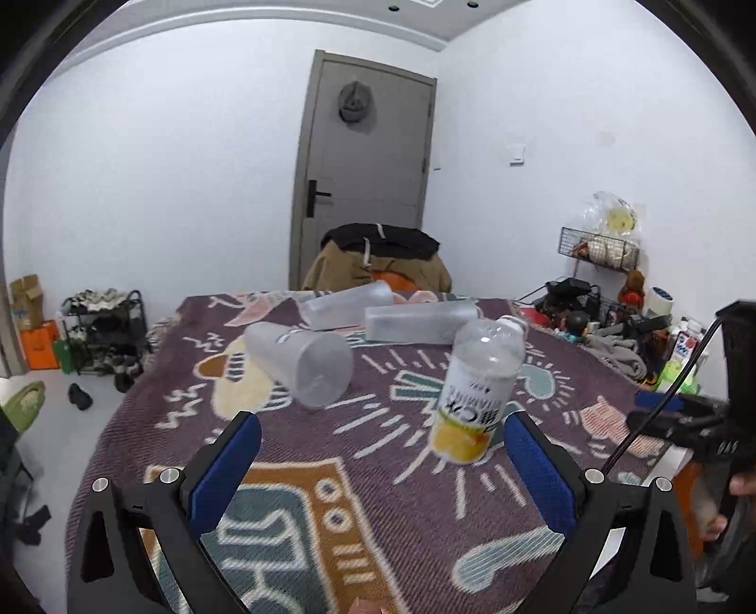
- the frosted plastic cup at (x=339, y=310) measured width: 7 cm
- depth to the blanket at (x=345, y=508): 19 cm
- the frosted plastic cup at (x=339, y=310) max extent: 16 cm
